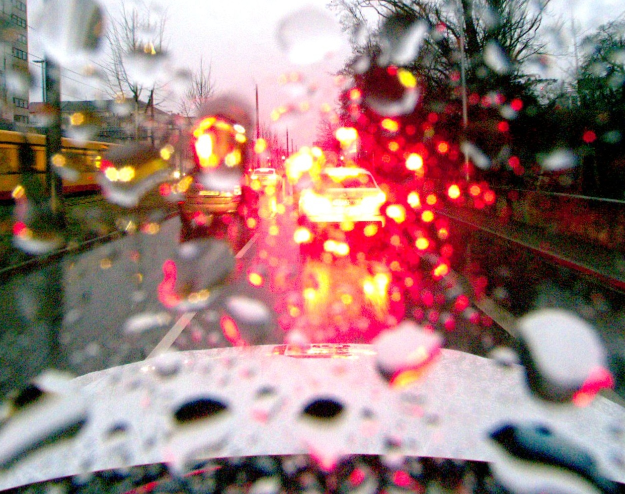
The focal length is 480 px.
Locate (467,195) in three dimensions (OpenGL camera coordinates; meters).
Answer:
(4.75, 1.60, -14.87)

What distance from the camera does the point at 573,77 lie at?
1061cm

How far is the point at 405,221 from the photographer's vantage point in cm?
930

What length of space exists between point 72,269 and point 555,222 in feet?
28.3

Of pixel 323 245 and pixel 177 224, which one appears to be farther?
pixel 177 224

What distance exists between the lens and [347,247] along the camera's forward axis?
30.9 feet

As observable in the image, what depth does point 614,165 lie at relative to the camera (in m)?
14.1

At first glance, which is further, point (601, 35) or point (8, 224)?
point (8, 224)

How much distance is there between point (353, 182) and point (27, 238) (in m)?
6.74

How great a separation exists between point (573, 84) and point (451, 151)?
9918mm

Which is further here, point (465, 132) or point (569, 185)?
point (465, 132)

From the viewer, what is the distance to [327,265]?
935 cm

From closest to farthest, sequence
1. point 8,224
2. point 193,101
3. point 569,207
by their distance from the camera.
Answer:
point 569,207, point 8,224, point 193,101

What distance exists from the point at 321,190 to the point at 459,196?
25.7 feet

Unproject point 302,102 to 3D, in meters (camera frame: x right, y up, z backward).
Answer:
(-1.39, 19.82, -64.76)

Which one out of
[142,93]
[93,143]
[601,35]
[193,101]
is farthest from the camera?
[93,143]

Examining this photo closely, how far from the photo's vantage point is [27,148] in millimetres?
19851

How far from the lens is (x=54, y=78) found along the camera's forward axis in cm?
1017

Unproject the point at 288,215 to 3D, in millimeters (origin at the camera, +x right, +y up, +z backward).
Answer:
(-463, 619, -9295)

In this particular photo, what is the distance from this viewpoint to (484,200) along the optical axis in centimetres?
1329

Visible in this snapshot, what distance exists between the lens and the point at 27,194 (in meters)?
20.0

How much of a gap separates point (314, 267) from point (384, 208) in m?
1.76

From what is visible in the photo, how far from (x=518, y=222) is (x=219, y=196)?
7092 mm
